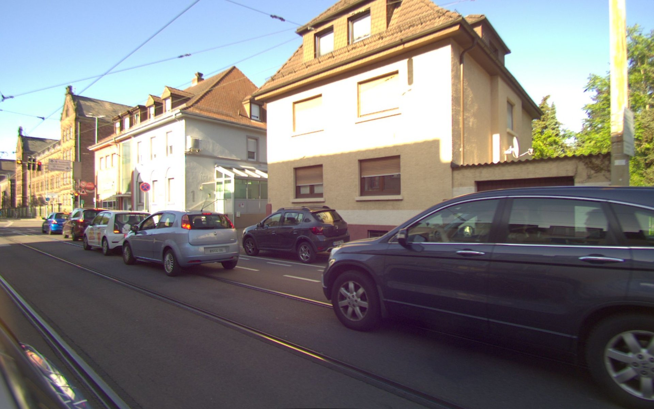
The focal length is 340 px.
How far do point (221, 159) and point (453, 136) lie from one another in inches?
697

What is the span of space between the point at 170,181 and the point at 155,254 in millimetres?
17898

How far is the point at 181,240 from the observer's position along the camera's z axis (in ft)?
24.1

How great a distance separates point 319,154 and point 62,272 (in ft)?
31.0

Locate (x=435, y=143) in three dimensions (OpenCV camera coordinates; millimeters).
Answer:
(3684, -1897, 11056)

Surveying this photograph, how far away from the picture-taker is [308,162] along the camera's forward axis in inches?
582

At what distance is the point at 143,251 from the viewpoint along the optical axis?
8366 millimetres

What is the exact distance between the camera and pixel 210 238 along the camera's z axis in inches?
302

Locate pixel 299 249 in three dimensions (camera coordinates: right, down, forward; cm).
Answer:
(-65, 132, 994)

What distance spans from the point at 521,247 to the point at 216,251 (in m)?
6.33

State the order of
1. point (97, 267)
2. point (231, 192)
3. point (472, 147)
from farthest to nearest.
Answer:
point (231, 192), point (472, 147), point (97, 267)

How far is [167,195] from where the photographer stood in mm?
24128

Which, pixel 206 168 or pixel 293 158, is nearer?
pixel 293 158

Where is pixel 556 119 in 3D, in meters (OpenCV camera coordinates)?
(36.75, -12.82, 53.31)

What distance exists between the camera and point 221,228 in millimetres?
7948

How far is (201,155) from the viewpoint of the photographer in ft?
76.1

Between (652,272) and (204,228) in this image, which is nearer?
(652,272)

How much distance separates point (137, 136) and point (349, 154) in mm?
21526

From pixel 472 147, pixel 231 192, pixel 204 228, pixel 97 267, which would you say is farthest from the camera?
pixel 231 192

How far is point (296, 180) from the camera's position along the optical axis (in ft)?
50.8

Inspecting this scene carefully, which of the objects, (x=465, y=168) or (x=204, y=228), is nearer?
(x=204, y=228)

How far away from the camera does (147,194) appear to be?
26019mm

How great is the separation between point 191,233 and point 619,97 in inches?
398
